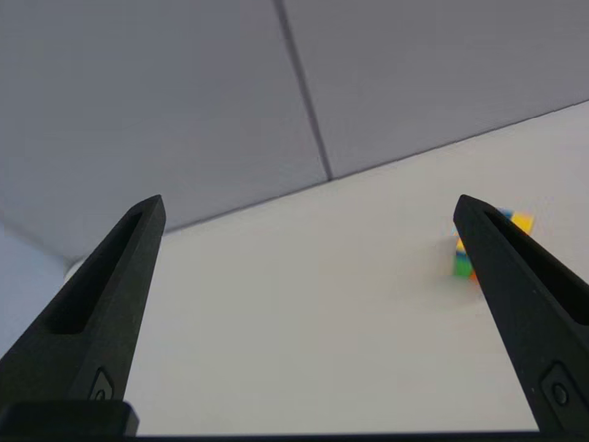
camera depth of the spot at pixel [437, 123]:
49 cm
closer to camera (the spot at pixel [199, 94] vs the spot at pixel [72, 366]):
the spot at pixel [72, 366]
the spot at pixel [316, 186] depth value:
54 cm
